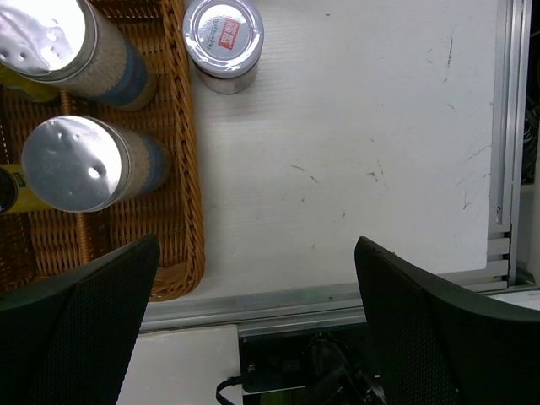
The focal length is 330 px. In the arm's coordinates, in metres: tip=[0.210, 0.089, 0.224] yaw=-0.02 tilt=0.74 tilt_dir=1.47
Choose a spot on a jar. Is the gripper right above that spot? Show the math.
Jar: at (62, 45)
Where the gripper would land: (249, 193)
Gap right in the image ≈ -0.107 m
Gap up in the image ≈ 0.100 m
Image right, in the arm's axes = (cos(yaw), sin(yaw)) = (cos(-0.02), sin(-0.02)) = (1.000, -0.020)
Image up, in the arm's axes = (-sin(yaw), cos(yaw)) = (0.020, 1.000)
Move = gap right × image right + gap up × image up = -0.107 × (1.000, -0.020) + 0.100 × (0.020, 1.000) = (-0.105, 0.102) m
Goal = tip + move = (0.210, 0.089) + (-0.105, 0.102) = (0.105, 0.191) m
Length of the move = √((-0.105)² + 0.102²) = 0.146 m
Lined up (within 0.02 m)? 0.146 ≥ 0.02, so no
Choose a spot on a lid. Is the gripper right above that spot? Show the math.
Lid: at (224, 29)
Where the gripper would land: (249, 193)
Gap right in the image ≈ -0.021 m
Gap up in the image ≈ 0.134 m
Image right, in the arm's axes = (cos(yaw), sin(yaw)) = (cos(-0.02), sin(-0.02)) = (1.000, -0.020)
Image up, in the arm's axes = (-sin(yaw), cos(yaw)) = (0.020, 1.000)
Move = gap right × image right + gap up × image up = -0.021 × (1.000, -0.020) + 0.134 × (0.020, 1.000) = (-0.018, 0.134) m
Goal = tip + move = (0.210, 0.089) + (-0.018, 0.134) = (0.192, 0.223) m
Length of the move = √((-0.018)² + 0.134²) = 0.135 m
Lined up (within 0.02 m)? 0.135 ≥ 0.02, so no
